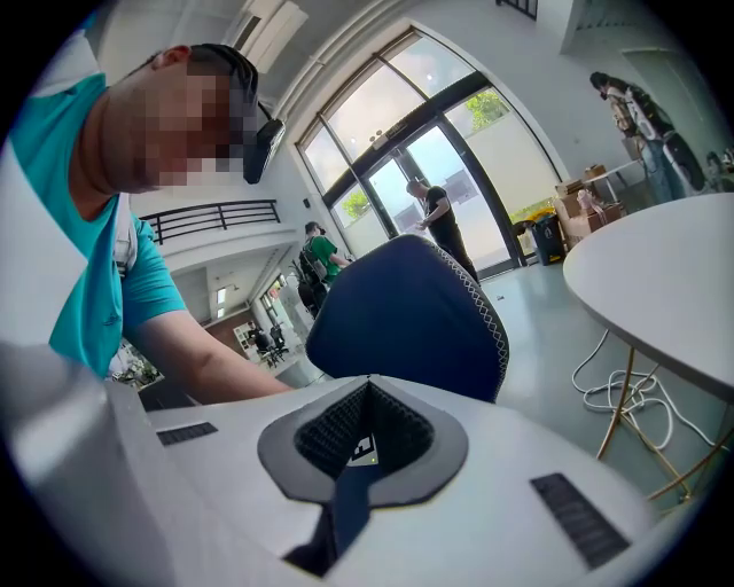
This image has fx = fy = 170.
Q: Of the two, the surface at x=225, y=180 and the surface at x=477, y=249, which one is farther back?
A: surface at x=225, y=180
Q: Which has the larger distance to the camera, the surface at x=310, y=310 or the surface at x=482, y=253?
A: surface at x=310, y=310
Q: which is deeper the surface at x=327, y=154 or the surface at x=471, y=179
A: surface at x=327, y=154
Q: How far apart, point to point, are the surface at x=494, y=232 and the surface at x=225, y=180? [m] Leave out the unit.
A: 5.13
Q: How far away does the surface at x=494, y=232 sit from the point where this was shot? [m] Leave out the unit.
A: 1.92
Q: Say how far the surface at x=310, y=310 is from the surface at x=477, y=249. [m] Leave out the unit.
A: 2.73
